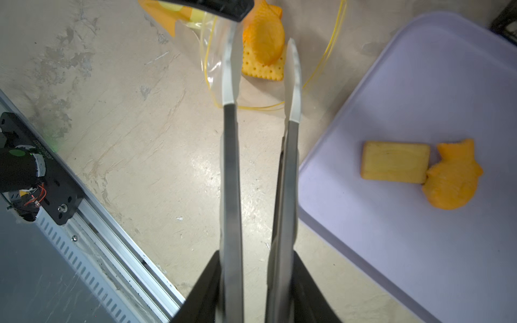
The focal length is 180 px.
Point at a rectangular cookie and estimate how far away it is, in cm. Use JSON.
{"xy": [395, 162], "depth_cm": 17.9}
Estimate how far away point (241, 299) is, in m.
0.065
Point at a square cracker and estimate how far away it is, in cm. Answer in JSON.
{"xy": [261, 70], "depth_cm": 18.3}
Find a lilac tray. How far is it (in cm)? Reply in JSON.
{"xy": [419, 251], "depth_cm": 18.9}
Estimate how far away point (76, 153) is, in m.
0.289
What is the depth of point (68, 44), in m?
0.275
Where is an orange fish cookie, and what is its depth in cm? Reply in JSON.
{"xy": [450, 178], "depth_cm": 16.2}
